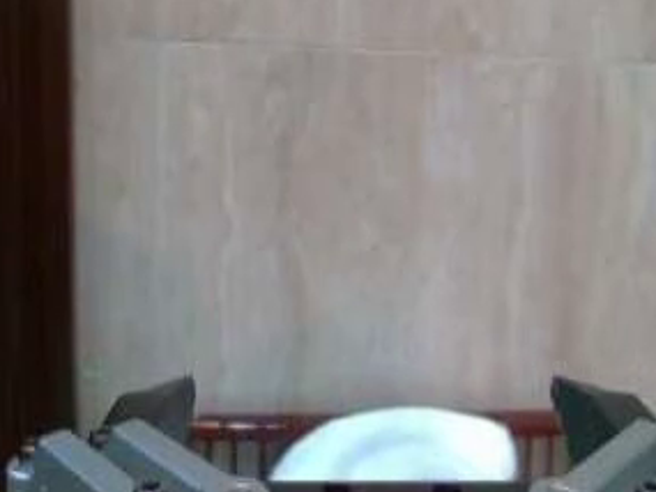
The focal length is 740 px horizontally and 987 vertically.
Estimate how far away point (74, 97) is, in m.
0.487
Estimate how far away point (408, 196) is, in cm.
52.7
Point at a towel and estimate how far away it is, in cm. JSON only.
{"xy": [390, 451], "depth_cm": 48.0}
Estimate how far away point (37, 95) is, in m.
0.463
